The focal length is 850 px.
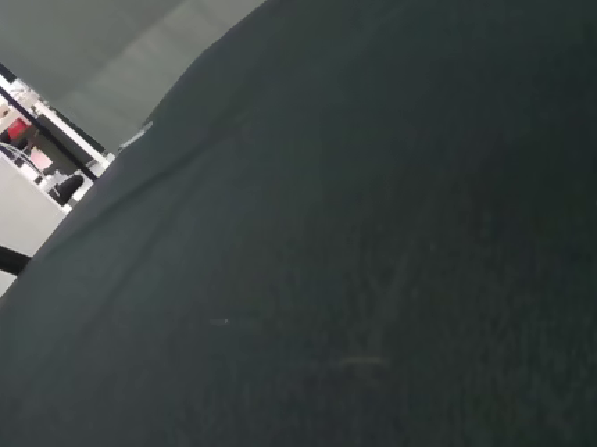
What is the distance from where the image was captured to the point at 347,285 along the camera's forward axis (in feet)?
0.87

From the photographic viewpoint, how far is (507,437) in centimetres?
17.0

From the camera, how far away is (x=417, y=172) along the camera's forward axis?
29.0 centimetres

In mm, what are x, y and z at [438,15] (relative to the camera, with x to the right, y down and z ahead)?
(66, -99, 403)

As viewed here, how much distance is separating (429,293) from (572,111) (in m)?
0.07

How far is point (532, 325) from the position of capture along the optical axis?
0.19 m

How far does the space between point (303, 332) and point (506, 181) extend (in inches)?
2.98

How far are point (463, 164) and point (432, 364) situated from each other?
86 mm

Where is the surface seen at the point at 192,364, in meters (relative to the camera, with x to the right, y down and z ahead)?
(-0.038, 0.051, 0.306)

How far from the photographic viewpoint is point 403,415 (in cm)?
19.8

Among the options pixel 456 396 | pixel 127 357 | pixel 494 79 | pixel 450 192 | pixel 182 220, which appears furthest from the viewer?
pixel 182 220

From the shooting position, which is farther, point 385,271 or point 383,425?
point 385,271

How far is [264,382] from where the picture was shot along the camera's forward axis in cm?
25.7

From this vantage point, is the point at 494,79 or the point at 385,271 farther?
the point at 494,79

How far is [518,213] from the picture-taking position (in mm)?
227

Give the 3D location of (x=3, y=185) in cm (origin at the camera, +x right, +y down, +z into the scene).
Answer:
(-92.7, -12.0, 263.2)

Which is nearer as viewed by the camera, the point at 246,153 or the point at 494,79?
the point at 494,79

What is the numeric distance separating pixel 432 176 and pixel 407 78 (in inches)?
4.04

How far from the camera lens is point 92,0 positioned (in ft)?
3.99

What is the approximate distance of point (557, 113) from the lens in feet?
0.82

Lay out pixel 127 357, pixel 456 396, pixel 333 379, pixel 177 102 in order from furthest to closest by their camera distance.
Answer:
1. pixel 177 102
2. pixel 127 357
3. pixel 333 379
4. pixel 456 396

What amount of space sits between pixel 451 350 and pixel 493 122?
0.10 metres

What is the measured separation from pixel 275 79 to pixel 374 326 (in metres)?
0.35
